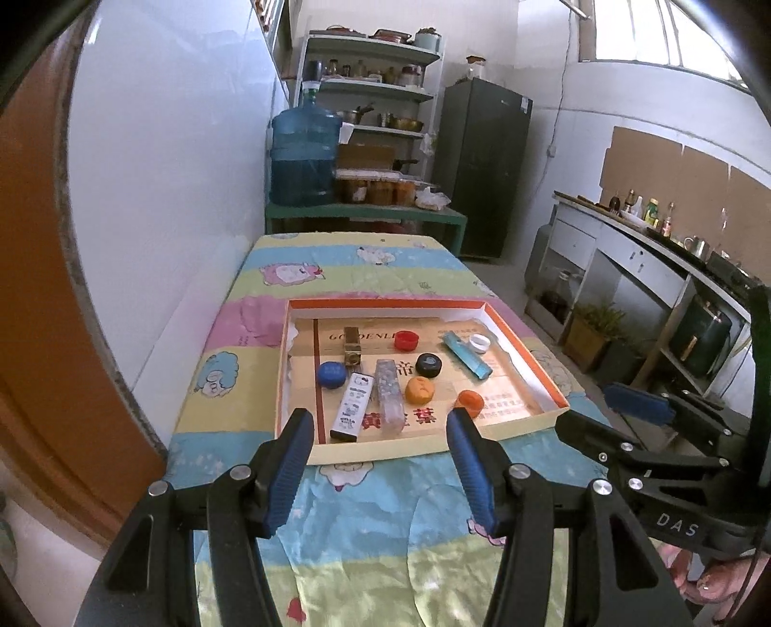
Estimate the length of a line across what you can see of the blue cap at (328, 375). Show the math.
Actual span ~ 3.2 cm
Endpoints: (316, 375), (347, 375)
Apparent span = 347 - 316 = 31 px
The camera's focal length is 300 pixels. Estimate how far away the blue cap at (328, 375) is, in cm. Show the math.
Distance from the camera = focal length * actual span / apparent span = 300 * 3.2 / 31 = 31.0 cm
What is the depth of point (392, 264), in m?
0.614
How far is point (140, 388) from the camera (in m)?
0.180
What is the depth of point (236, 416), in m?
0.256
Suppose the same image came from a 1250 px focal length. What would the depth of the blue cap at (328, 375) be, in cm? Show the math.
Distance from the camera = focal length * actual span / apparent span = 1250 * 3.2 / 31 = 129.0 cm
